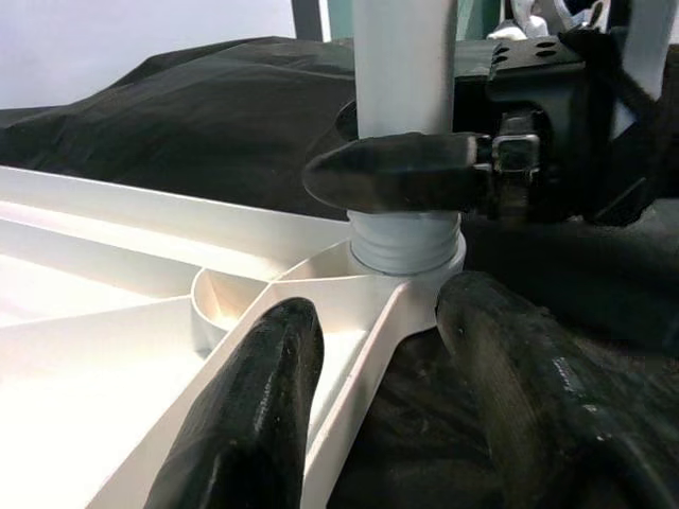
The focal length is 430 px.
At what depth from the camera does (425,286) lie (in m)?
0.180

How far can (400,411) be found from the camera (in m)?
0.165

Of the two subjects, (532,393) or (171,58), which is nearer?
(532,393)

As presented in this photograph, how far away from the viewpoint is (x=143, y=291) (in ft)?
0.740

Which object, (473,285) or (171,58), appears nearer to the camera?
(473,285)

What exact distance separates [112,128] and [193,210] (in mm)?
218

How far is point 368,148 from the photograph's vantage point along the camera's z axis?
15.0 cm

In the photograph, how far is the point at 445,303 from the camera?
3.84 inches

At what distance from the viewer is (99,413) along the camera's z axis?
0.169 meters

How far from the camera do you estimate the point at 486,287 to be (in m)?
0.087

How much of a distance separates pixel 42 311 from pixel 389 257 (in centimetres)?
18.0

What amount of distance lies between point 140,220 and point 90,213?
0.044 m

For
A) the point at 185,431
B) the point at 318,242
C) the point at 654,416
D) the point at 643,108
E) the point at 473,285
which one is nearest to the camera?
the point at 185,431

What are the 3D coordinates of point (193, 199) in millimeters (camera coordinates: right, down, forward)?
(-85, -30, 243)

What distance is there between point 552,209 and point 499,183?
0.028 m

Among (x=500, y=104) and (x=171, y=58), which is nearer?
(x=500, y=104)

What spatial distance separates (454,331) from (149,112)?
0.417 meters

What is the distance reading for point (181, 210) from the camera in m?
0.248

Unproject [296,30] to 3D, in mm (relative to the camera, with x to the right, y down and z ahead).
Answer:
(-84, -393, 760)

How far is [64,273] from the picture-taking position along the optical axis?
24.2 cm

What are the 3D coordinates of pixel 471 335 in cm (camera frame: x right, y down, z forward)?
(2.4, 1.6, 8.3)

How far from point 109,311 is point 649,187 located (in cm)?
20.8

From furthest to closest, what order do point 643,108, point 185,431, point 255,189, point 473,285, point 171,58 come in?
1. point 171,58
2. point 255,189
3. point 643,108
4. point 473,285
5. point 185,431
